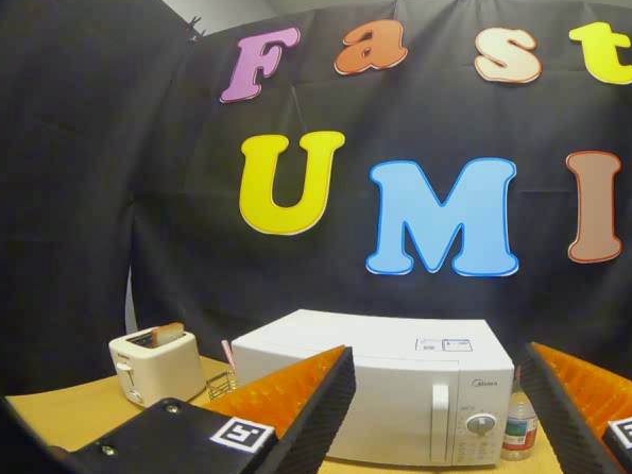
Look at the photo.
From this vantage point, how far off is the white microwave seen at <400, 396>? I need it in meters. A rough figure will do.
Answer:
Approximately 0.39 m.
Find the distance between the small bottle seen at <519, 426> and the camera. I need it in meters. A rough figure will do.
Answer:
Approximately 0.37 m.
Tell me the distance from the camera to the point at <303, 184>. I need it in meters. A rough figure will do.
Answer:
Approximately 0.90 m.
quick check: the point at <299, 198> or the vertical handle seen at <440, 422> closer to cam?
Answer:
The vertical handle seen at <440, 422>.
